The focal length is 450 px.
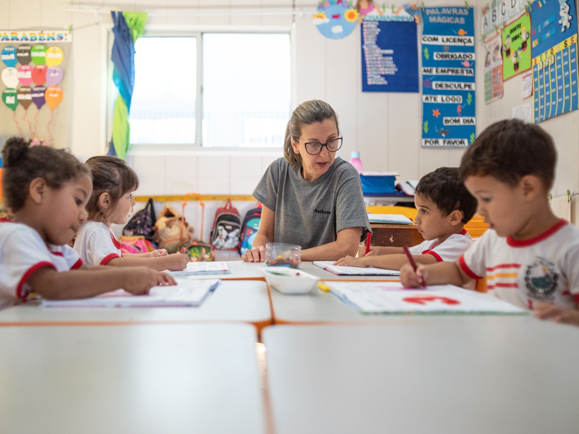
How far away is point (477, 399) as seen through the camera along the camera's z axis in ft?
1.31

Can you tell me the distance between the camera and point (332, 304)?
30.3 inches

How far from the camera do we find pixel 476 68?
146 inches

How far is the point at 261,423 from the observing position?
342mm

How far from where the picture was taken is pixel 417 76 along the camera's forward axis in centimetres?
372

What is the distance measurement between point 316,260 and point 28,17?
11.6 ft

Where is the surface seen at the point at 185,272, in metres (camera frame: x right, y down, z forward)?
(-0.29, 0.16, 1.24)

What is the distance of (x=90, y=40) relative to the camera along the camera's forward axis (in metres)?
3.69

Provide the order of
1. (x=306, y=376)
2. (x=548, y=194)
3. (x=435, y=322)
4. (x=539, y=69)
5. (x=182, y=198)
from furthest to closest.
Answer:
(x=182, y=198)
(x=539, y=69)
(x=548, y=194)
(x=435, y=322)
(x=306, y=376)

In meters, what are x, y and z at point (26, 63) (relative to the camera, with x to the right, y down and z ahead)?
(-2.15, -1.26, 3.65)

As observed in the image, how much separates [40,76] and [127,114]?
0.78 metres

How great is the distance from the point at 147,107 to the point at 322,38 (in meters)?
1.59

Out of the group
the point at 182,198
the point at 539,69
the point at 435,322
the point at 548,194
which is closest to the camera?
the point at 435,322

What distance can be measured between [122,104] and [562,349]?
370 centimetres

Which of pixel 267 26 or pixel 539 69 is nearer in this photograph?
pixel 539 69

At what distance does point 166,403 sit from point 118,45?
3793 millimetres

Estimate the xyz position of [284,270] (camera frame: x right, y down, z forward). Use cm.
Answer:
(-1, 12, 96)

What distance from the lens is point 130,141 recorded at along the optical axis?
376 cm

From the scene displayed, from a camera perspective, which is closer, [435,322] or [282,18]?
[435,322]

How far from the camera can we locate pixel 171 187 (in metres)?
3.70

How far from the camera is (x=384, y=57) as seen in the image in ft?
12.2

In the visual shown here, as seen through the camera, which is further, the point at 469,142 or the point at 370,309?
the point at 469,142

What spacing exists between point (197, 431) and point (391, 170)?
140 inches
